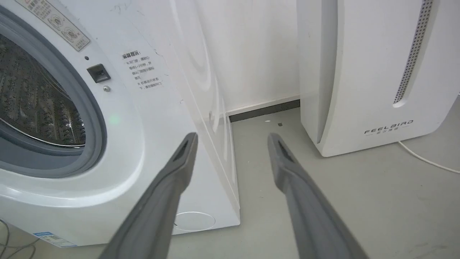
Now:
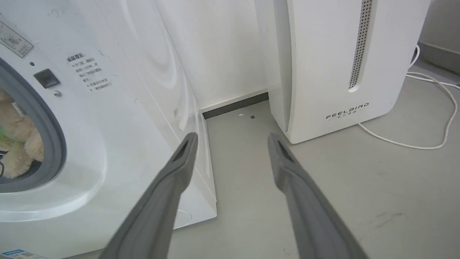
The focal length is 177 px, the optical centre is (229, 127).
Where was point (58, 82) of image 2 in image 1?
[109, 78]
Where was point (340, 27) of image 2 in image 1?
[394, 37]
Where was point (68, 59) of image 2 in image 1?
[123, 56]
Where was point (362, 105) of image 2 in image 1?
[405, 122]
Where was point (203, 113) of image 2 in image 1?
[229, 116]
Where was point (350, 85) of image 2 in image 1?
[395, 100]
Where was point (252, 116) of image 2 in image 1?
[279, 124]
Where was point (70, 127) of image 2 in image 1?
[114, 122]
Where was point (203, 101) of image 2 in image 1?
[230, 104]
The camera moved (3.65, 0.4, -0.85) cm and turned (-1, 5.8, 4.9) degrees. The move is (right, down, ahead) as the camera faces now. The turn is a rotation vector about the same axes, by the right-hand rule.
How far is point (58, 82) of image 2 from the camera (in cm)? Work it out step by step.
Match in image 1: (109, 78)
Lens distortion: too large to triangulate
Estimated depth ≈ 22.8 cm
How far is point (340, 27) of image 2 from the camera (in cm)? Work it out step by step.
Match in image 1: (394, 37)
Lens distortion: too large to triangulate
Estimated depth ≈ 38.0 cm
